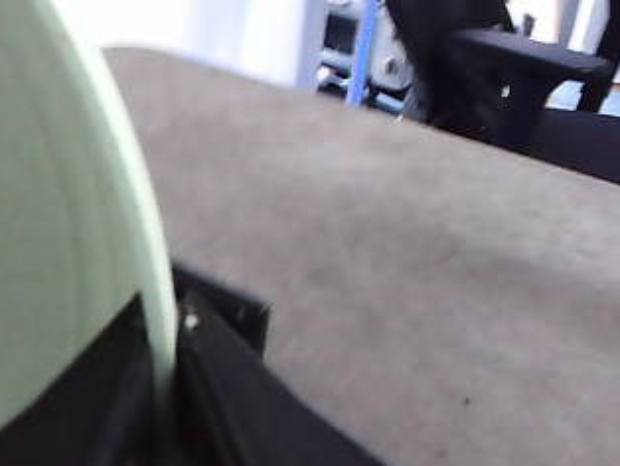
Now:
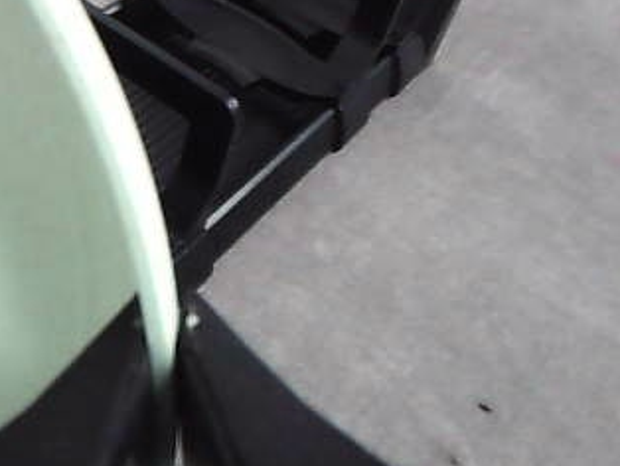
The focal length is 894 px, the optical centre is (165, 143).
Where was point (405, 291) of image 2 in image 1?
out of view
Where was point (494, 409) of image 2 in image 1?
out of view
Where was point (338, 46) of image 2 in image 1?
hidden
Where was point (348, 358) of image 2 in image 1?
out of view
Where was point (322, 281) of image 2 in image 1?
out of view
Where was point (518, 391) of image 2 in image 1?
out of view
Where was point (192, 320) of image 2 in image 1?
on the gripper
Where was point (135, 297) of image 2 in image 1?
on the gripper
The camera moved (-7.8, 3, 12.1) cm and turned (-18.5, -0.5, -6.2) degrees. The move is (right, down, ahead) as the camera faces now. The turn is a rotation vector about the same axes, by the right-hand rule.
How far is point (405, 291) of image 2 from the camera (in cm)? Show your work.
Match in image 1: out of view, so can't triangulate
Depth by eye ≈ 33.0 cm
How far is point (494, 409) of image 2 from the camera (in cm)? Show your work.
Match in image 1: out of view, so can't triangulate
Depth by eye ≈ 29.9 cm
